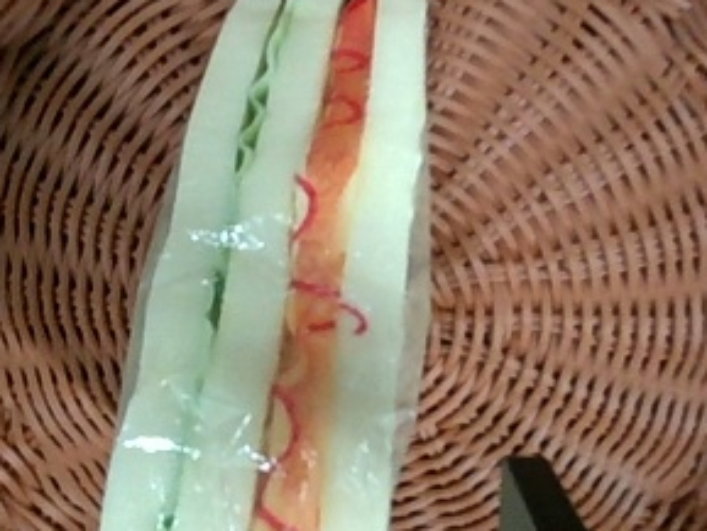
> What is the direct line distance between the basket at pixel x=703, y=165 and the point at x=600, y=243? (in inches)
1.3 inches.
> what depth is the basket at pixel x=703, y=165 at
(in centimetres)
24.4 centimetres.
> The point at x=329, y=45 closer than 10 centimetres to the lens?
No.
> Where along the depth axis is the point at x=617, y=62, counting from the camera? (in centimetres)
23.8 centimetres.
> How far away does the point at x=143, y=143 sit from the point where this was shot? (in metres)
0.252 metres.
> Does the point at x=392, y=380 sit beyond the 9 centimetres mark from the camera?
Yes.
